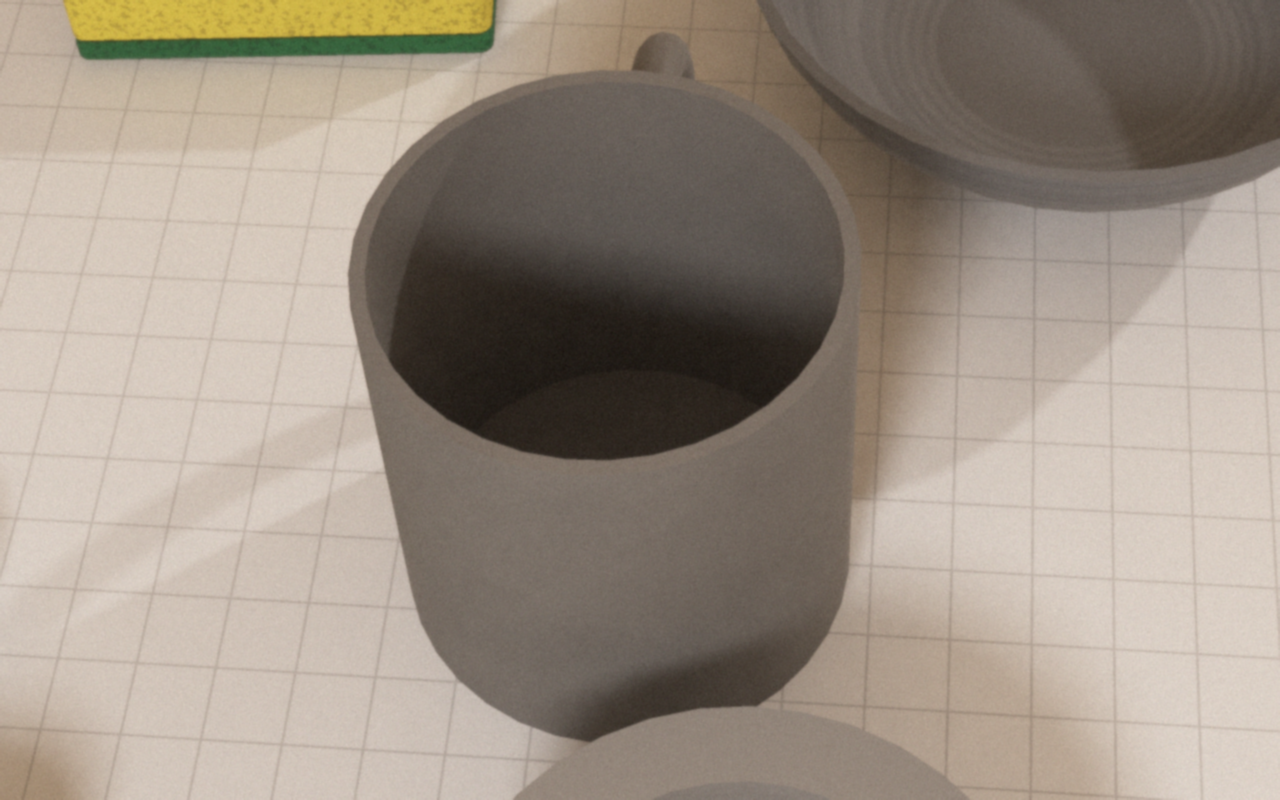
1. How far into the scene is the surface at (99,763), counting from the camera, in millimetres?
about 527 millimetres
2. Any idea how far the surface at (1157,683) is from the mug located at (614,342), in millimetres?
about 133 millimetres
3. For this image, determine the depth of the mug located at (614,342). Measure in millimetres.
about 564 millimetres
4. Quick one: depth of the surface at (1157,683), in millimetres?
about 527 millimetres
